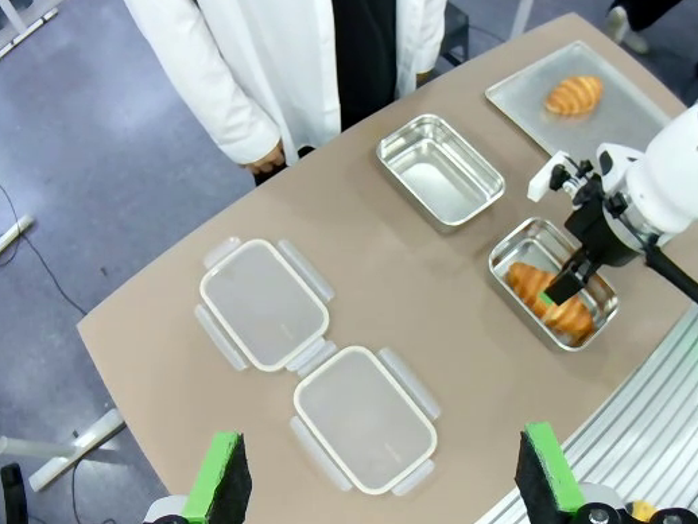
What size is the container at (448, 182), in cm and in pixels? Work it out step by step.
Real size ≈ 18.1 cm
Edge pixels: (401, 128), (478, 213)
Size in pixels = √((478 - 401)² + (213 - 128)²) = 115 px
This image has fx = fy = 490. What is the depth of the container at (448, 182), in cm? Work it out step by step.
Depth = focal length · real size / size in pixels = 490 · 18.1 / 115 = 77.1 cm
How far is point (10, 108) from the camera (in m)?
1.910
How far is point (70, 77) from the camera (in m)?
1.957
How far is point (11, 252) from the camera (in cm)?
166.4
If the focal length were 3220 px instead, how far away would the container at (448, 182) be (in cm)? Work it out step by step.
Depth = focal length · real size / size in pixels = 3220 · 18.1 / 115 = 506.8 cm
